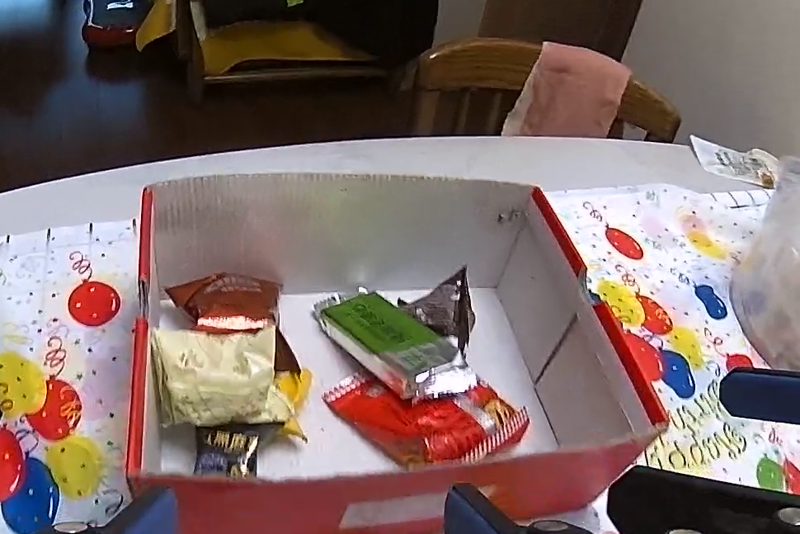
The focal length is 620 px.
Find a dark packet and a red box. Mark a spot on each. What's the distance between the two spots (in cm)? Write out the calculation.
Dark packet: pixel (444, 309), depth ~ 42.5 cm
Red box: pixel (549, 347), depth ~ 42.0 cm
Offset in the image plane ~ 8.2 cm
Depth offset = 42.5 - 42.0 = 0.5 cm
Distance = sqrt(offset in the image plane**2 + depth offset**2) = sqrt(8.2**2 + 0.5**2) = 8.2 cm
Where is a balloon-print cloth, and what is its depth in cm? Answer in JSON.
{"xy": [18, 328], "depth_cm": 43.1}
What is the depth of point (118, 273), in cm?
47.6
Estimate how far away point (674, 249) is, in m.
0.578
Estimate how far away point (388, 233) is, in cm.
44.6
